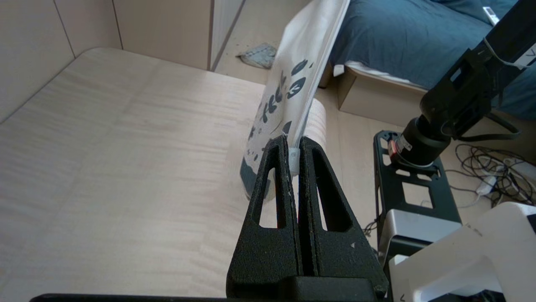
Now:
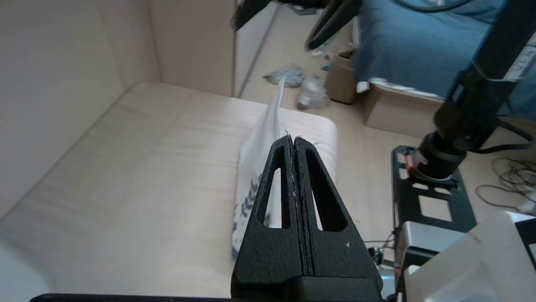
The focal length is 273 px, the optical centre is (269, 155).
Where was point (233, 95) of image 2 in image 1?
[208, 69]
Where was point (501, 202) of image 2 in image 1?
[463, 186]
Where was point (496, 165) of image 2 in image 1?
[459, 150]
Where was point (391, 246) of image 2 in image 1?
[374, 235]
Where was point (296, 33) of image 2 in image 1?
[270, 12]
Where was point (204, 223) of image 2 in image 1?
[177, 220]
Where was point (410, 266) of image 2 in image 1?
[396, 256]
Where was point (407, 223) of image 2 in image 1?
[391, 211]
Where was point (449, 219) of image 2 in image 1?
[430, 205]
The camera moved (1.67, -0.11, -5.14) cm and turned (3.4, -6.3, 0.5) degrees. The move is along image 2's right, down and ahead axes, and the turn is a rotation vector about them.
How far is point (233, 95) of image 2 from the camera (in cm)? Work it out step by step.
Match in image 1: (208, 69)
Lens distortion: small
With the camera's turn undone = (208, 69) rotated by (-3.4, 6.3, -0.5) degrees = (239, 88)
Parallax in y = 88 - 95 = -7 px, too small to triangulate
Depth by eye ≈ 47.0 cm
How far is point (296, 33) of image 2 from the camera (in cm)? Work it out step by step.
Match in image 1: (270, 12)
Lens distortion: small
With the camera's turn undone = (270, 12) rotated by (-3.4, 6.3, -0.5) degrees = (299, 31)
Parallax in x = 299 - 296 = 3 px, too small to triangulate
Depth by eye ≈ 237.8 cm
